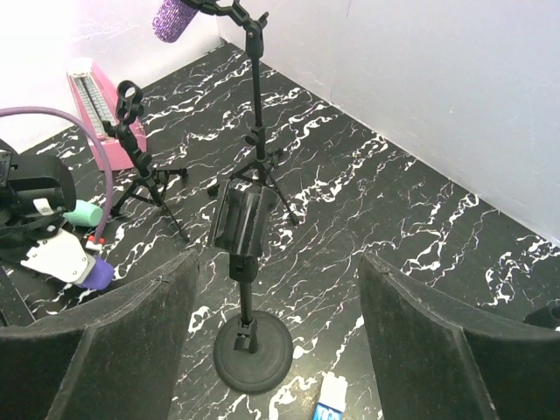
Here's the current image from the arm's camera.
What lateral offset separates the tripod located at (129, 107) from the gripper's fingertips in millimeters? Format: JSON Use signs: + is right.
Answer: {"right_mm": -204}
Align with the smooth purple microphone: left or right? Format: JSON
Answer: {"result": "left"}
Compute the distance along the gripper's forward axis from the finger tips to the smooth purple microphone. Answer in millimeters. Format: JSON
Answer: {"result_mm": 363}
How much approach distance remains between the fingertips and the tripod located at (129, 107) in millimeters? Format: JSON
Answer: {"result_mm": 327}
